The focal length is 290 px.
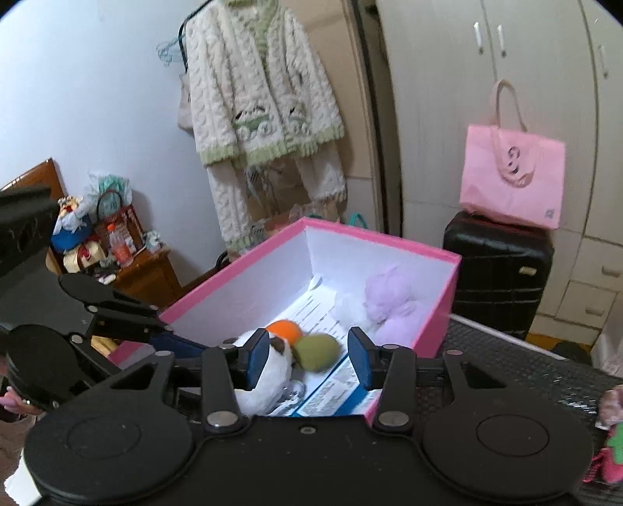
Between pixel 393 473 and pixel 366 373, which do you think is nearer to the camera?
pixel 393 473

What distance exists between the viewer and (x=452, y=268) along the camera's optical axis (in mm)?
262

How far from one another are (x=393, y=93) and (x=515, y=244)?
0.666 m

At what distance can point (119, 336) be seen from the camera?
0.171 metres

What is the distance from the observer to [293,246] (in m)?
0.375

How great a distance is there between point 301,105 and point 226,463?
3.675 ft

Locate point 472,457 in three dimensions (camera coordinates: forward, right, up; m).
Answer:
(0.038, 0.030, -0.034)

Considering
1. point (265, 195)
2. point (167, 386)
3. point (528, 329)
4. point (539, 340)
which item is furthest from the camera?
point (265, 195)

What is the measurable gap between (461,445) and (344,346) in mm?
289

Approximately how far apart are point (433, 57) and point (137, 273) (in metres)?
1.290

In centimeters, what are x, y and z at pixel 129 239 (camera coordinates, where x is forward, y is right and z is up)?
(101.6, -71.8, 12.5)

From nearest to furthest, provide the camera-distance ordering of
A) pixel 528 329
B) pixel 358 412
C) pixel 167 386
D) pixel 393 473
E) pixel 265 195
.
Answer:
pixel 393 473, pixel 167 386, pixel 358 412, pixel 528 329, pixel 265 195

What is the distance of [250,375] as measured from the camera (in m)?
0.102

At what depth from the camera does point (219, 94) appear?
75.0cm

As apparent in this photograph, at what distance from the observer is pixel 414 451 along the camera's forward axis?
0.145 feet

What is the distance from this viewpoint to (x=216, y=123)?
2.550 feet

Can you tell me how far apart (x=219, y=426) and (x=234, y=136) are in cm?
90.6

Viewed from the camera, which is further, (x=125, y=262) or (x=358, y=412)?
(x=125, y=262)

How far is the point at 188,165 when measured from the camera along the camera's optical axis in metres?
1.375

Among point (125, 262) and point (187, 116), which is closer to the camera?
point (125, 262)

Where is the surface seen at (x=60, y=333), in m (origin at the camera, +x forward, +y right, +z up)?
(0.117, -0.139, -0.036)

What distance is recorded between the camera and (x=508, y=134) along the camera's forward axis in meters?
0.620

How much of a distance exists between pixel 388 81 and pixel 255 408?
113.1cm
